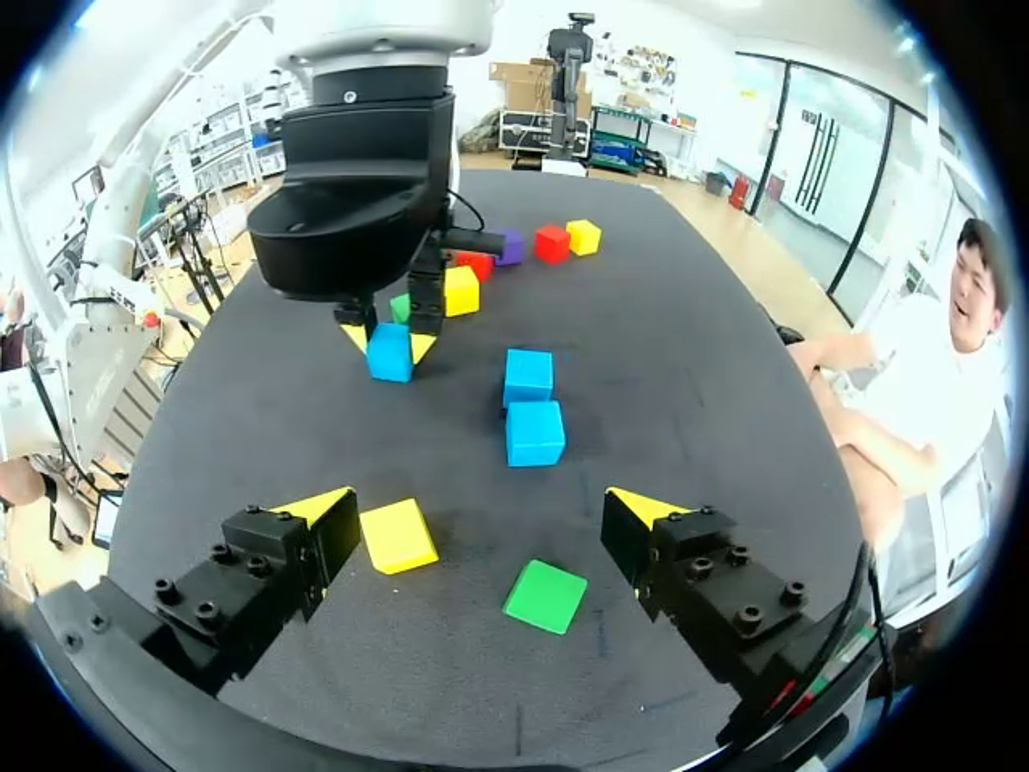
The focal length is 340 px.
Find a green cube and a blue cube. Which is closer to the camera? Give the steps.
Green cube: at (544, 599), depth ≈ 12.8 cm
Blue cube: at (534, 425), depth ≈ 19.1 cm
Comparison: 12.8 < 19.1
Closer: green cube
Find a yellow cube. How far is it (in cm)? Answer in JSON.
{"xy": [397, 539], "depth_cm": 14.4}
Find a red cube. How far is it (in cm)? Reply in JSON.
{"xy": [552, 237], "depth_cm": 33.9}
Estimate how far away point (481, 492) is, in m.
0.192
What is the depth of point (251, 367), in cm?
24.7
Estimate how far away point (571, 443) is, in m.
0.216
